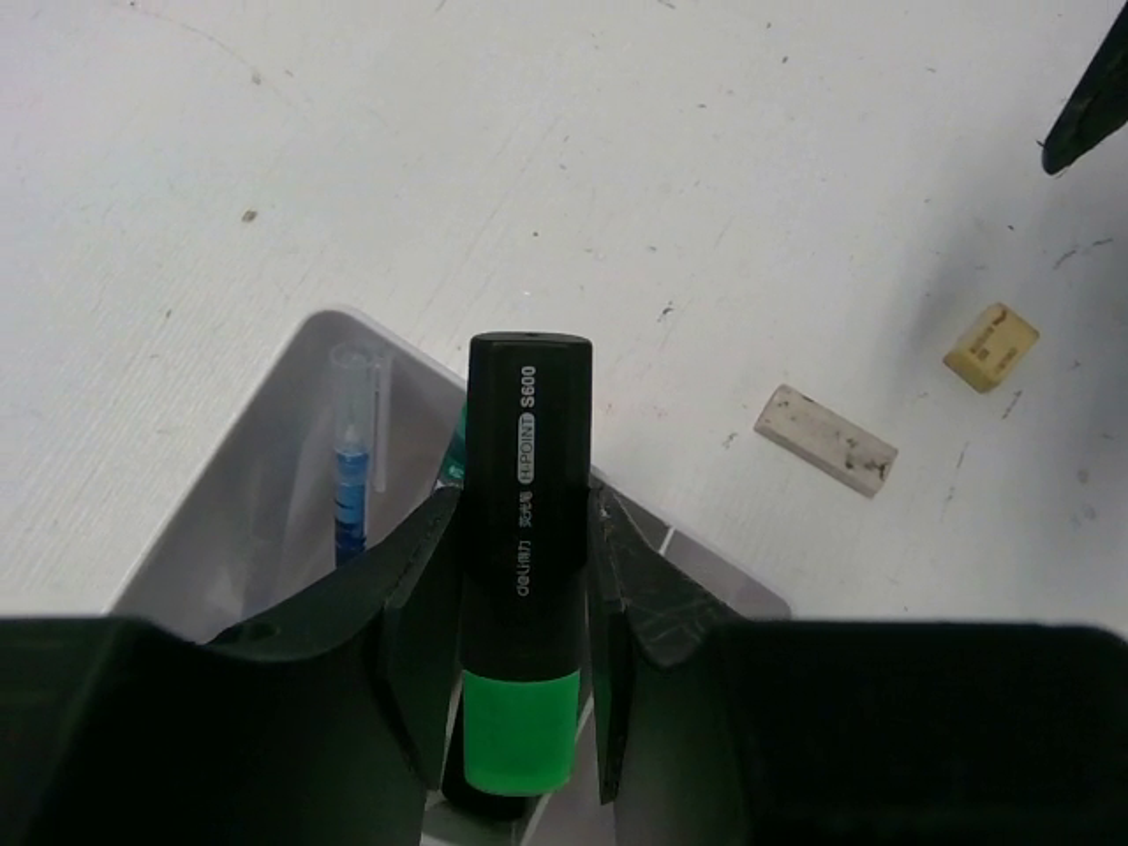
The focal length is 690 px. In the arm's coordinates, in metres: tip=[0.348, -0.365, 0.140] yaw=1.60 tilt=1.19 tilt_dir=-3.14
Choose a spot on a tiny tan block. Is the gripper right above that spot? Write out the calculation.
Tiny tan block: at (989, 351)
Where the gripper would land: (525, 507)
Error right in the picture ≈ 0.195 m
Error up in the picture ≈ 0.089 m
Picture right, in the arm's axes = (cos(yaw), sin(yaw)) = (cos(1.60), sin(1.60)) = (-0.029, 1.000)
Picture up, in the arm's axes = (-sin(yaw), cos(yaw)) = (-1.000, -0.029)
Move = error right × picture right + error up × picture up = 0.195 × (-0.029, 1.000) + 0.089 × (-1.000, -0.029) = (-0.095, 0.192) m
Target = tip + move = (0.348, -0.365) + (-0.095, 0.192) = (0.253, -0.173) m
Length of the move = √((-0.095)² + 0.192²) = 0.214 m
Lined up (within 0.02 m)? 0.214 ≥ 0.02, so no
